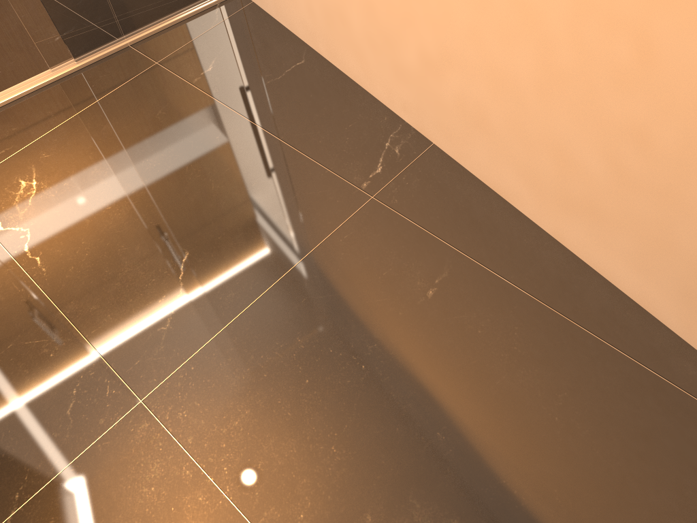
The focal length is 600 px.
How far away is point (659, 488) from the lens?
146 cm

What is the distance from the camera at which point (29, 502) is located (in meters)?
1.62

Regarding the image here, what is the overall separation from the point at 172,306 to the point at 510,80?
123 centimetres

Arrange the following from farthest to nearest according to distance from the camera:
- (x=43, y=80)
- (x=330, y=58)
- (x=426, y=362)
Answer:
(x=43, y=80) > (x=330, y=58) > (x=426, y=362)

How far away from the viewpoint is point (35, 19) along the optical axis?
2588mm

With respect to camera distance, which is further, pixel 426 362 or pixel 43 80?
pixel 43 80

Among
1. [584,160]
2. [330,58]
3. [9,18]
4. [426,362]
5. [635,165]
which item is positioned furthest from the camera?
[9,18]

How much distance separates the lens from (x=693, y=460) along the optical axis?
4.87 ft

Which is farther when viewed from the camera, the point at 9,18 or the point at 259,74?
the point at 9,18

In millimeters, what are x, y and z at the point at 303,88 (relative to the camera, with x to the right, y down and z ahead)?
(-186, -719, 2516)

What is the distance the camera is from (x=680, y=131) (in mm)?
1314

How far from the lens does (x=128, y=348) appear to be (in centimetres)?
186

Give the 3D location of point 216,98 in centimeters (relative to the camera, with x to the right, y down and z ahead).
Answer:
(-56, -69, 254)

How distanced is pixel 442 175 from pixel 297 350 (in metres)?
0.83

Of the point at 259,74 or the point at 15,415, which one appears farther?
the point at 259,74

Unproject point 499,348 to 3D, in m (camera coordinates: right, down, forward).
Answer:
(0.43, 0.25, 1.72)

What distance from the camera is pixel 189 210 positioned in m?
2.18

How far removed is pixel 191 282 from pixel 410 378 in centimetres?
79

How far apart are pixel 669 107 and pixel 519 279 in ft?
2.26

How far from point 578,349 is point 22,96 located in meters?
2.54

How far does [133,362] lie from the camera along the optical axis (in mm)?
1833

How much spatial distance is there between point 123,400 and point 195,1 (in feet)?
6.67

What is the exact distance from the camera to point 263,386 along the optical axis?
1736mm
